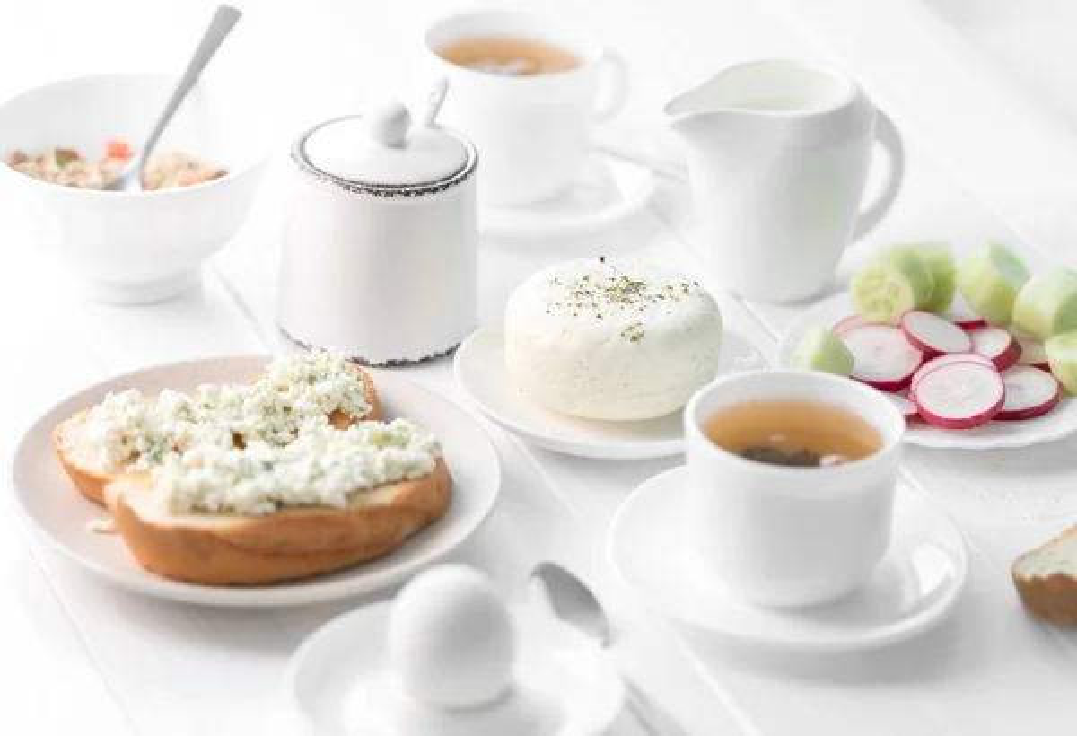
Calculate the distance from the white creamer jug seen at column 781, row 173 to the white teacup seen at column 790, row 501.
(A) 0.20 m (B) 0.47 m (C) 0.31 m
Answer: C
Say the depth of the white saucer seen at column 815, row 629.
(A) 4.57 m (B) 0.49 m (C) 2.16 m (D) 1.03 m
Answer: D
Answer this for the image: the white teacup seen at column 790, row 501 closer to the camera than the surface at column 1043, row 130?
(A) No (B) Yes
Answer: B
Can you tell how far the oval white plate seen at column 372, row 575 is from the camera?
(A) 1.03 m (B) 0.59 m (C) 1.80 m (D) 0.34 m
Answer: A
